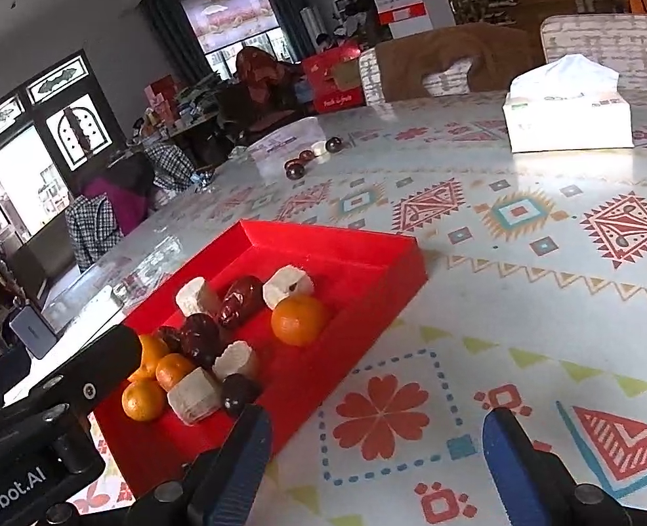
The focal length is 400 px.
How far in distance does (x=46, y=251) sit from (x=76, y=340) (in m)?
4.638

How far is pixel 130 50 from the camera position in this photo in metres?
4.542

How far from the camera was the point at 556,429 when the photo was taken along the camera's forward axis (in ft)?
0.490

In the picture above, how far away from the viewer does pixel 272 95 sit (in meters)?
3.611

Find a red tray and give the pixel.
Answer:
(382, 261)

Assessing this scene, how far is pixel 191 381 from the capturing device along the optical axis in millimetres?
243

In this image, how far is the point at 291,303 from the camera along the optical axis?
25.8 cm

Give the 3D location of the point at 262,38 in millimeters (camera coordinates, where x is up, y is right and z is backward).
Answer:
(3759, -1108, -5963)

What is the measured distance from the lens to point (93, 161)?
177.57 inches

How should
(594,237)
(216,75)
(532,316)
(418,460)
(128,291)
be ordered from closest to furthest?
(418,460) < (532,316) < (594,237) < (128,291) < (216,75)

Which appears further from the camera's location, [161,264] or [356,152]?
[356,152]

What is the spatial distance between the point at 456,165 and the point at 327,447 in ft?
1.120

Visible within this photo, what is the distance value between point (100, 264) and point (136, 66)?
5.244 m

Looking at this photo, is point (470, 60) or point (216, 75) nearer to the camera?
point (470, 60)

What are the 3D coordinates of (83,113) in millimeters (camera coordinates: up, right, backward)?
(1986, -3146, -4316)

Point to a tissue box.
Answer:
[569,113]

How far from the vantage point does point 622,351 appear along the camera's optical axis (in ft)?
0.533

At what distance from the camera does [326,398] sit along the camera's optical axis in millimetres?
226

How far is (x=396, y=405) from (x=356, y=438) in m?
0.028
